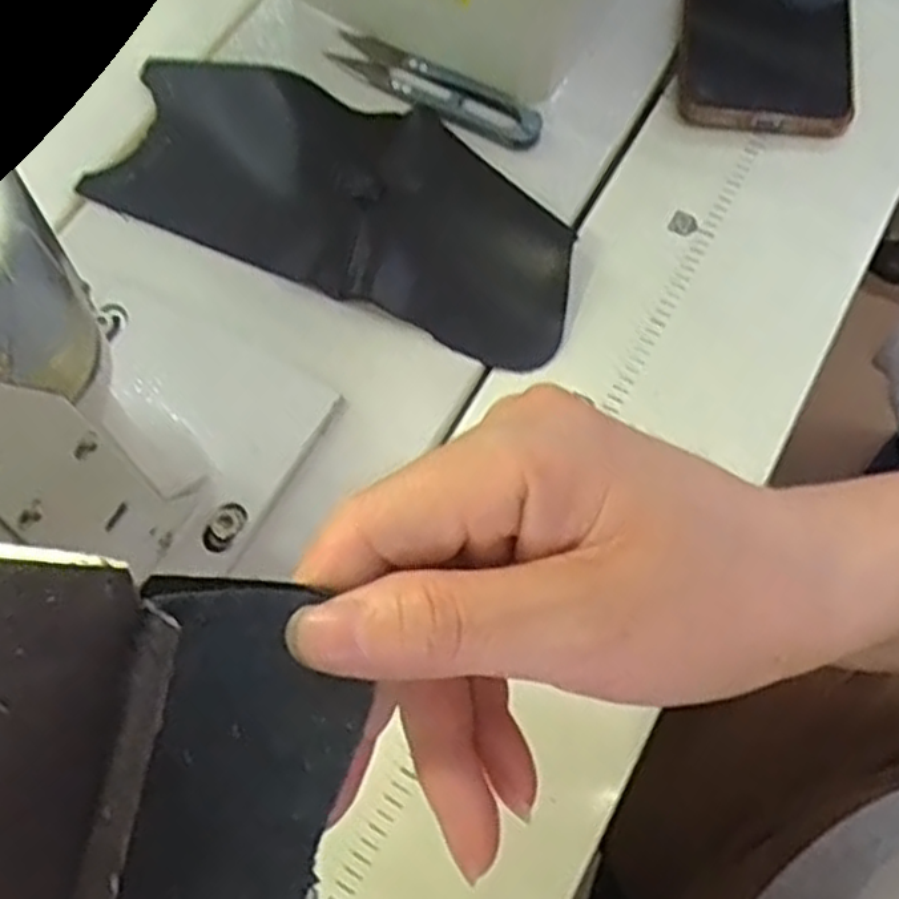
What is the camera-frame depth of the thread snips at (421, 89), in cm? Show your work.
Opposite edges: (328, 52), (536, 144)
Physical size across the view ≈ 10.0 cm
Size in the image = √((536 - 328)² + (144 - 52)²) = 227 px
Focal length ≈ 930 px
Depth = focal length × physical size / size in the image = 930 × 10.0 / 227 = 41.0 cm
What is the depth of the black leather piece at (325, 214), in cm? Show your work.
Opposite edges: (142, 82), (571, 261)
Physical size across the view ≈ 19.1 cm
Size in the image = √((571 - 142)² + (261 - 82)²) = 465 px
Depth = focal length × physical size / size in the image = 930 × 19.1 / 465 = 38.2 cm
